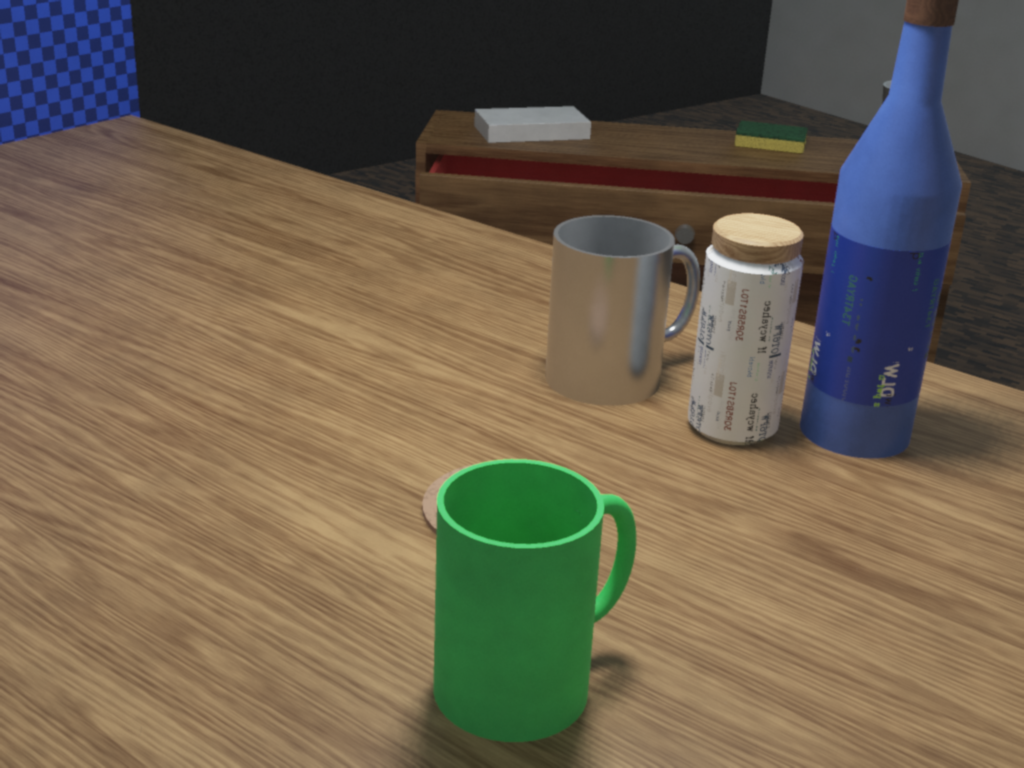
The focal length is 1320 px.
Relative to the camera, pixel x=471, y=294 sits at a depth of 1120 mm.
The camera is separated from the jar near x=745, y=328 by 858 mm.
The camera's distance to pixel x=923, y=90 comes out to 804 mm.
The depth of the mug near x=521, y=595 is 593 mm.
